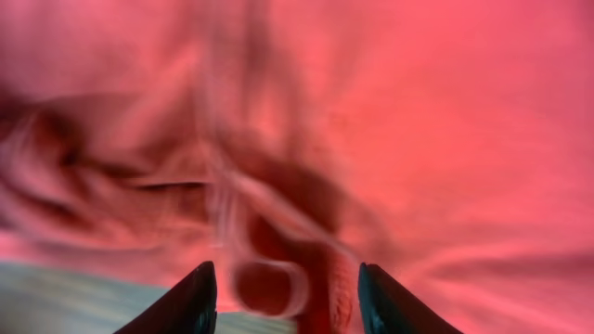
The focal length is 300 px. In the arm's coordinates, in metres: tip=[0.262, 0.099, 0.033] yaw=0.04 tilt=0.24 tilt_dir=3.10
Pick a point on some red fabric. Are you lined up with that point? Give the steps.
Red fabric: pixel (290, 139)
Spot straight below the gripper: (317, 210)
Error right in the image ≈ -0.013 m
Error up in the image ≈ 0.031 m
Image right, in the arm's axes = (cos(yaw), sin(yaw)) = (cos(0.04), sin(0.04)) = (0.999, 0.040)
Image up, in the arm's axes = (-sin(yaw), cos(yaw)) = (-0.040, 0.999)
Move = error right × image right + error up × image up = -0.013 × (0.999, 0.040) + 0.031 × (-0.040, 0.999) = (-0.014, 0.030) m
Target = tip + move = (0.262, 0.099) + (-0.014, 0.030) = (0.248, 0.129) m
Length of the move = √((-0.014)² + 0.030²) = 0.033 m
Lined up (within 0.02 m)? 0.033 ≥ 0.02, so no
